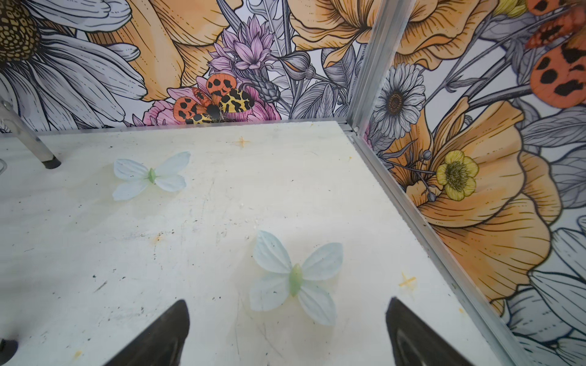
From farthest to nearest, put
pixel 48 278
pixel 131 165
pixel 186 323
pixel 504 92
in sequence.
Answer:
1. pixel 131 165
2. pixel 504 92
3. pixel 48 278
4. pixel 186 323

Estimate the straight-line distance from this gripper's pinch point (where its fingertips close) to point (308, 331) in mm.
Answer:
119

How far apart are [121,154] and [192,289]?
247mm

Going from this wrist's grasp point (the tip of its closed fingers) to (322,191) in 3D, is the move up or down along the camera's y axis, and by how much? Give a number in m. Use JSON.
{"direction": "up", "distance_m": 0.050}

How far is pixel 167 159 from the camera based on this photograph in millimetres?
320

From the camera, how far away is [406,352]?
7.9cm

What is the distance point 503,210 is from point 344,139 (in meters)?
0.244

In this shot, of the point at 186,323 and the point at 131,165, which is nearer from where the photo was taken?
the point at 186,323

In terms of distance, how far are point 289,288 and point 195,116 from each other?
14.02 inches

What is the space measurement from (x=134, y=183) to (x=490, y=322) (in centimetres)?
45.6

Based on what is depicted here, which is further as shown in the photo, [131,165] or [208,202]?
[131,165]

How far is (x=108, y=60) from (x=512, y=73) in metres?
0.537

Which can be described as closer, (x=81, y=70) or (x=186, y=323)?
(x=186, y=323)

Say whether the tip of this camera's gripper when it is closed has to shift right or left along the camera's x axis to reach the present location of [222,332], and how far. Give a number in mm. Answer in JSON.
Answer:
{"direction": "left", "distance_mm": 59}

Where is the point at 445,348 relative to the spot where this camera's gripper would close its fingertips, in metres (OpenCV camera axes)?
(0.050, -0.004, -0.030)

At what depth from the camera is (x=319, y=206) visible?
0.286 m

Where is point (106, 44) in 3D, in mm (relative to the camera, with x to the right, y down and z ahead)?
(-269, -204, 304)

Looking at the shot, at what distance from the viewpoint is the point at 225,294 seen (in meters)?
0.204

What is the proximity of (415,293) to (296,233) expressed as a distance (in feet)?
0.465

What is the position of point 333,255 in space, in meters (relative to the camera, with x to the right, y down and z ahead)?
(0.053, 0.071, 0.241)

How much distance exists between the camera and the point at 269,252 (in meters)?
0.237

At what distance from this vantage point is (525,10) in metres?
0.212

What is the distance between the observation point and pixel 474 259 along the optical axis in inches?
11.02

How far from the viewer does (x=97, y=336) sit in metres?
0.173

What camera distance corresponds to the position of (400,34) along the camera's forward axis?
35.9 cm

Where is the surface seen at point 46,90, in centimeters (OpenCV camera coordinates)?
(-37.9, -14.8, 32.1)

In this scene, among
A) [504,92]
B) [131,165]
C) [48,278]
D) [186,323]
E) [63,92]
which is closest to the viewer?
[186,323]
